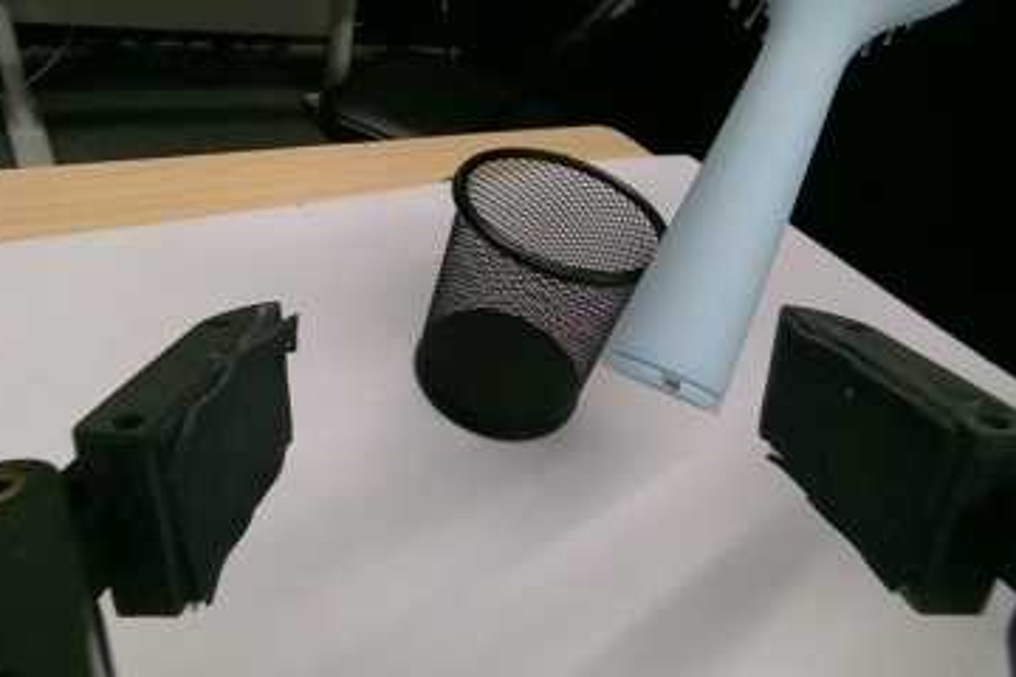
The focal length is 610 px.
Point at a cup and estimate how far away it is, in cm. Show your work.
Pixel: (557, 232)
Endpoints: (449, 419), (581, 160)
Apparent span = √((581 - 449)² + (419 - 160)²) = 291 px
True span ≈ 13.0 cm
Distance = focal length × true span / apparent span = 610 × 13.0 / 291 = 27.3 cm
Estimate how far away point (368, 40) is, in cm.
193.9
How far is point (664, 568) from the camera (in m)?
0.252
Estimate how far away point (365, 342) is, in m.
0.300
